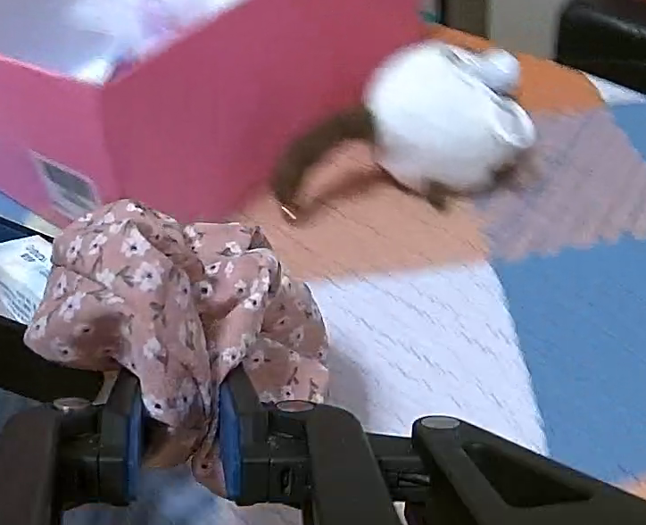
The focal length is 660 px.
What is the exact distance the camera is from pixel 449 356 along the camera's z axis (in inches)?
10.93

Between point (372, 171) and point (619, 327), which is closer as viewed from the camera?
point (619, 327)

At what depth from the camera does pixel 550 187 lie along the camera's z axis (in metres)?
0.35

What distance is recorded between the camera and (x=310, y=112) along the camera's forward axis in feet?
1.22

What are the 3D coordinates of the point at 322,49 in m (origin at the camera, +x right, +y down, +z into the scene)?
(0.002, -0.118, 0.360)

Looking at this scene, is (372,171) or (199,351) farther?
(372,171)

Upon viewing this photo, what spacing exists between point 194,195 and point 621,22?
2.449 feet

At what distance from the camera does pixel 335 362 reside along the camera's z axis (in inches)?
10.91

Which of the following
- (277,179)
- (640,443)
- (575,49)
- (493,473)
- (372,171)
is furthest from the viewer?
(575,49)

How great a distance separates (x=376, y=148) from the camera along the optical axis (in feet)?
1.09

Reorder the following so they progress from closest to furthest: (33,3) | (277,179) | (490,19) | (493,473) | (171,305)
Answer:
(493,473) → (171,305) → (277,179) → (33,3) → (490,19)

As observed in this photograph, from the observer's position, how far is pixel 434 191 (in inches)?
13.34

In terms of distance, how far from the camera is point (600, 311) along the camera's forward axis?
11.36 inches

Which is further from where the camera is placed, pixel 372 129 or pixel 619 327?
pixel 372 129

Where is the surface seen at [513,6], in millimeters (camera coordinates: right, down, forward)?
(362, -448, 1110)

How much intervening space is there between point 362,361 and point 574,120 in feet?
0.74

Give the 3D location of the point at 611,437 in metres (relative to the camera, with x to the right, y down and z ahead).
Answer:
(0.118, 0.069, 0.243)

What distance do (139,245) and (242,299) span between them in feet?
0.08

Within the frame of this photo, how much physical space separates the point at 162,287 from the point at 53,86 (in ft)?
0.55

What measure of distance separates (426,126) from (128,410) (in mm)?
240

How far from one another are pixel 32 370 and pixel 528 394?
0.19 meters

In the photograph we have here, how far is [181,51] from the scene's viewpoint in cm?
26.7

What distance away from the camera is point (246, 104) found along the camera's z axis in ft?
1.05
